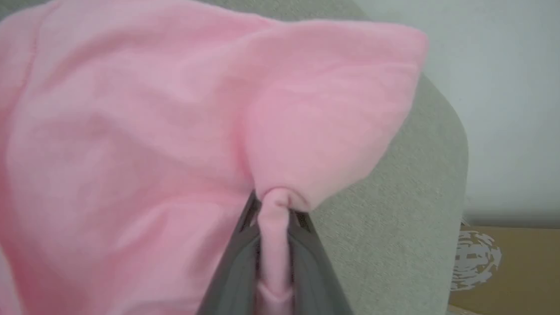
[request] Measure the brown cardboard box at 530,278 to point 512,184, straight line. Measure in millimetres. Format: JSON
[reply] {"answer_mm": 246}
[request] Looking at this photo, what's the depth of the brown cardboard box at 530,278 in millimetres? Format: JSON
[reply] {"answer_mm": 602}
[request] How far is point 512,184 from where the picture was taken in millimetres? Format: JSON
[reply] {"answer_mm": 620}
[request] is point 519,133 nearer to camera compared to point 512,174
Format: JSON
[reply] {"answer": true}
[request] Looking from the camera, how much further away is point 527,166 than point 433,197 in millimetres? Format: JSON
[reply] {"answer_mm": 273}
[request] Check: point 500,190 nearer than 2000 mm to camera? Format: JSON
[reply] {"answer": true}
[request] What depth does the camera see point 506,267 at in millimetres? Format: JSON
[reply] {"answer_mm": 643}
